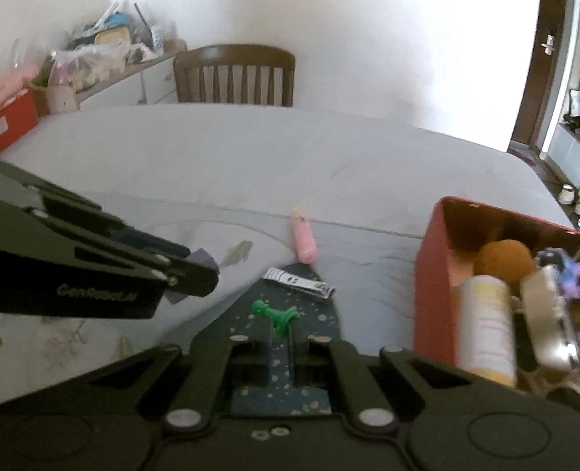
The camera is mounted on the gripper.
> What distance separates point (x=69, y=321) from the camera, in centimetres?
The depth is 21 centimetres.
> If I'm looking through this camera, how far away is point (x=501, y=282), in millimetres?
Looks like 185 millimetres.
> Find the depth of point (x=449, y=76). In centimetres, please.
95 centimetres, roughly.
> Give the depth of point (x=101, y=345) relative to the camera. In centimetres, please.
Somewhere near 20 centimetres.
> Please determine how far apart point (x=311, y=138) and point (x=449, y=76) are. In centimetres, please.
Roughly 85 centimetres in a straight line.
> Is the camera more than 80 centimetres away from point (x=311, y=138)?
no
